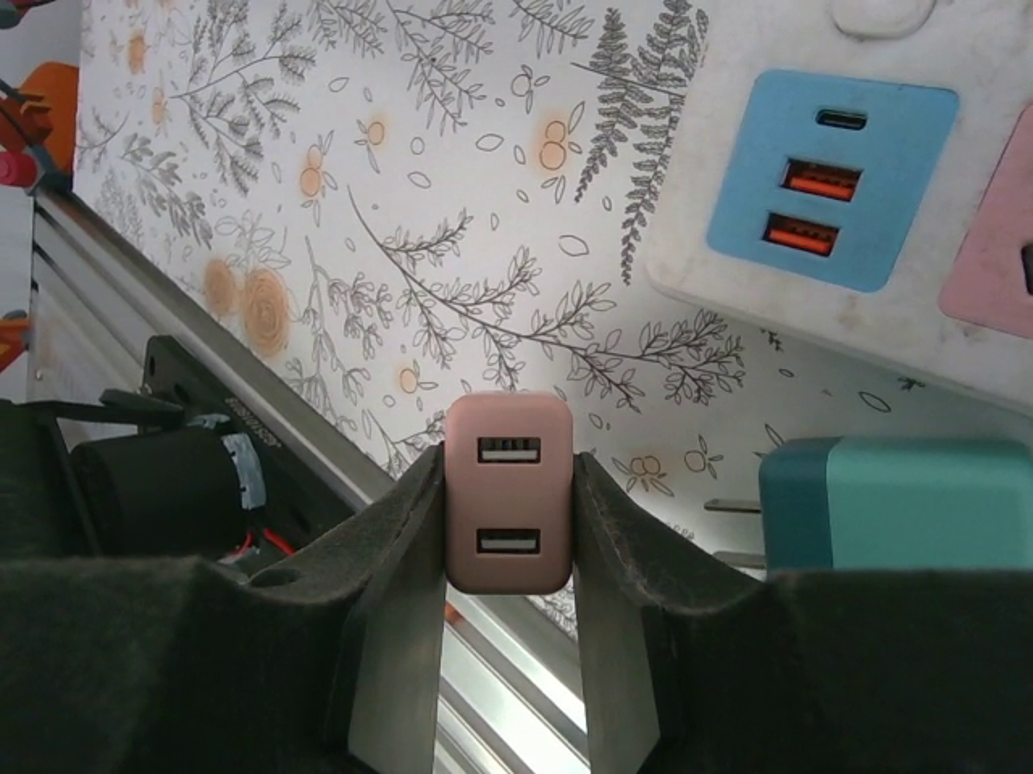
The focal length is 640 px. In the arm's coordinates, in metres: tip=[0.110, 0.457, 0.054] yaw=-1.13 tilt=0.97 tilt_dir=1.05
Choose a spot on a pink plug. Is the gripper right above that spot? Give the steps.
Pink plug: pixel (507, 516)
Where the gripper would land: (607, 437)
Error right in the picture: about 0.016 m (measured in the arm's xy plane; from this camera angle, the point appears left of the landing spot)
Error up in the picture: about -0.004 m
Picture right, in the arm's axes = (cos(yaw), sin(yaw)) = (cos(-1.13), sin(-1.13)) = (0.427, -0.904)
Picture up, in the arm's axes = (-sin(yaw), cos(yaw)) = (0.904, 0.427)
Move = error right * picture right + error up * picture up = 0.016 * (0.427, -0.904) + (-0.004) * (0.904, 0.427) = (0.003, -0.016) m
Goal = tip + move = (0.110, 0.457) + (0.003, -0.016) = (0.113, 0.441) m
Distance to move = sqrt(0.003^2 + (-0.016)^2) = 0.016 m
Lined up (within 0.02 m)? 0.016 < 0.02, so yes
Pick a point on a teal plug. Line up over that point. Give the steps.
Teal plug: pixel (896, 503)
Where the gripper would land: (607, 437)
Error right in the picture: about 0.076 m
Error up in the picture: about 0.002 m
Picture right, in the arm's axes = (cos(yaw), sin(yaw)) = (cos(-1.13), sin(-1.13)) = (0.427, -0.904)
Picture up, in the arm's axes = (-sin(yaw), cos(yaw)) = (0.904, 0.427)
Move = error right * picture right + error up * picture up = 0.076 * (0.427, -0.904) + 0.002 * (0.904, 0.427) = (0.034, -0.068) m
Goal = tip + move = (0.110, 0.457) + (0.034, -0.068) = (0.144, 0.389) m
Distance to move = sqrt(0.034^2 + (-0.068)^2) = 0.076 m
Lined up before moving (within 0.02 m)? 0.076 >= 0.02, so no
